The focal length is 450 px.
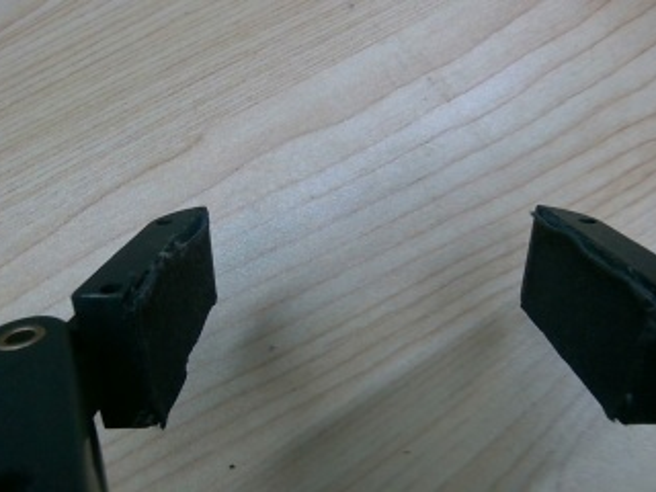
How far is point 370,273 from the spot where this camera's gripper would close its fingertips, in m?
0.015

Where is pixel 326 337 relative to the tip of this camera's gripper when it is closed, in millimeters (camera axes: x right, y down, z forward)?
(-8, 27, 4)

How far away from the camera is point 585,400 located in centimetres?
10.2

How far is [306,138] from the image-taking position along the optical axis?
13.2 cm

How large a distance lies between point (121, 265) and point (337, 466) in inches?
2.56

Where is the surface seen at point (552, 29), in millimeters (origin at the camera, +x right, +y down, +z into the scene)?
(72, -69, 139)

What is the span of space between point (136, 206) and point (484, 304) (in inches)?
3.91

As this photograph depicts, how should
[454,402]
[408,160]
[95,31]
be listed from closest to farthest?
[454,402] < [408,160] < [95,31]

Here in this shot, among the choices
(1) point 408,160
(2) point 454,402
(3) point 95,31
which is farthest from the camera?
(3) point 95,31

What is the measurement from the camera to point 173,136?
0.135 meters

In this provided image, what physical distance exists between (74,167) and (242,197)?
0.053 meters

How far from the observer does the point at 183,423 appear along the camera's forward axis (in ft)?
0.351

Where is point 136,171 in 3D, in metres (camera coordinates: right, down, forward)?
(-0.056, -0.022, 0.132)

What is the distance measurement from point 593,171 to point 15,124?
0.174 m

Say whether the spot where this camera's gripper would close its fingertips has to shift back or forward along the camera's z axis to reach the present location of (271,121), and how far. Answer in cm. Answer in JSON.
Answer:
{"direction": "forward", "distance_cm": 2.7}

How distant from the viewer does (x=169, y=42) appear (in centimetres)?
14.8

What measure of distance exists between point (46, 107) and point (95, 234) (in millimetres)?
50

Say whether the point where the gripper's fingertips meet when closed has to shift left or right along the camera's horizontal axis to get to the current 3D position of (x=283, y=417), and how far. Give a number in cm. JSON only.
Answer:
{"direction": "left", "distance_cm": 1.8}

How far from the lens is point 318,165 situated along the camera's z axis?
0.128 metres

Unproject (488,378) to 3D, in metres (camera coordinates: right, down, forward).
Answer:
(0.038, 0.032, 0.105)

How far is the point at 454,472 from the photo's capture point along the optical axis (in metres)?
0.098

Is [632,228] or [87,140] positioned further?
[87,140]

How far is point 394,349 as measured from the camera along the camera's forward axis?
109mm

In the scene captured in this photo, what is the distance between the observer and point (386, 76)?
137 millimetres

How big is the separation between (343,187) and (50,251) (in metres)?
0.084

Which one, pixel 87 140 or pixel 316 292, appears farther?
pixel 87 140

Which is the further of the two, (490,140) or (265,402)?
(490,140)
